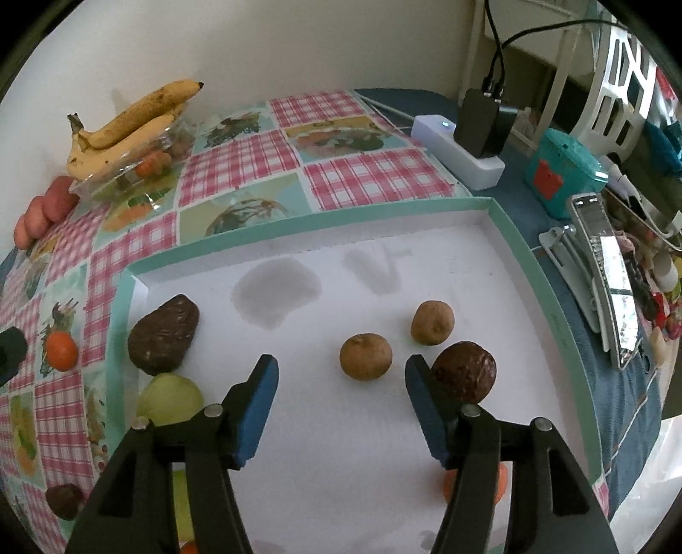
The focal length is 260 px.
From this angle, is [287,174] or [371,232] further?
[287,174]

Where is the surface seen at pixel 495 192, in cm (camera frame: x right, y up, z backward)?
(16.4, 10.6, -22.6)

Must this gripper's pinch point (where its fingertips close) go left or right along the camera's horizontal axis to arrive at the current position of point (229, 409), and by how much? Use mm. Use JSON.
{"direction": "left", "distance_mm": 38}

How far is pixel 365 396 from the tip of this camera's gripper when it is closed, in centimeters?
2.5

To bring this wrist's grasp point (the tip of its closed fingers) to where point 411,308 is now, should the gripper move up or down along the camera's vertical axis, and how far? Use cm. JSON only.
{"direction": "up", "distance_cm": 2.7}

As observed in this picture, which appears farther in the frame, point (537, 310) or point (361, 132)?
point (361, 132)

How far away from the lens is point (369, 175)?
0.214m

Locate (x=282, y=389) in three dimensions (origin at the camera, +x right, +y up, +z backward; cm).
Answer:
(-3.2, -5.4, -13.7)

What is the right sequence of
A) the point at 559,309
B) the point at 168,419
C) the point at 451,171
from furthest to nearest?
the point at 451,171
the point at 559,309
the point at 168,419

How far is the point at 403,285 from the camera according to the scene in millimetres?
168

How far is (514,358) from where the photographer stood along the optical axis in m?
0.142

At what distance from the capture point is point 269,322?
15.6 centimetres

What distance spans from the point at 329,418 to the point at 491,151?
0.270 metres

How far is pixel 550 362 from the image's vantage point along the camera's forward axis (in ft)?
0.445

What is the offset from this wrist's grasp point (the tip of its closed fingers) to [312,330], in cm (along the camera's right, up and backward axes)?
(-1.8, 1.4, -2.5)

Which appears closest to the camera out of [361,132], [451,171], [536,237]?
[536,237]

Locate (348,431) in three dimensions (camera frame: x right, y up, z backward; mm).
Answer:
(5, -74, -126)

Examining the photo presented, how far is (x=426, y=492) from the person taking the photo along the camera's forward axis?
10.7 cm

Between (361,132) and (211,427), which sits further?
(361,132)

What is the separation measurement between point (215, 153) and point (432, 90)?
432mm

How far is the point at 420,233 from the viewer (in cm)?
18.9

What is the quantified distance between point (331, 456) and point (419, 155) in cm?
26.6

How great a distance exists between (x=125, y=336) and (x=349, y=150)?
25.3 cm

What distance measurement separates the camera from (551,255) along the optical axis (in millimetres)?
184

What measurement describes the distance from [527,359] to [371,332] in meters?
0.113

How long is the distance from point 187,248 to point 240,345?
0.076 meters

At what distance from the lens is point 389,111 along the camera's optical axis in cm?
30.4
